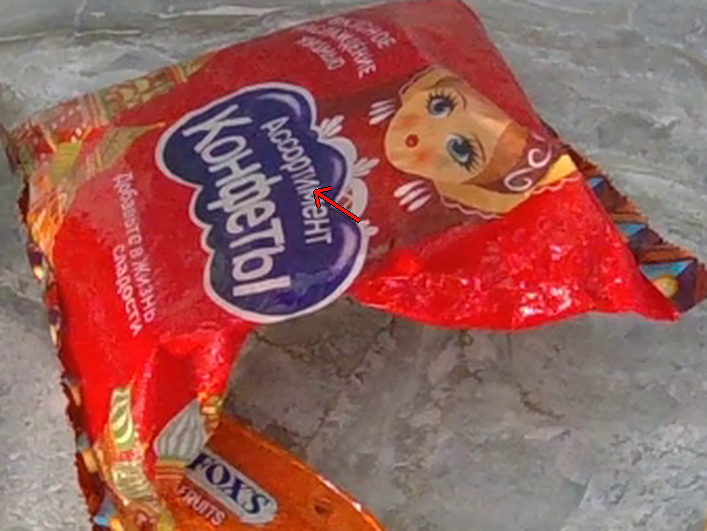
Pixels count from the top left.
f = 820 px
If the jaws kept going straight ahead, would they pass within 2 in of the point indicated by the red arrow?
yes
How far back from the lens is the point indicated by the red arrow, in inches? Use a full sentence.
Seen from the camera, the point indicated by the red arrow lies at a depth of 10.3 in.
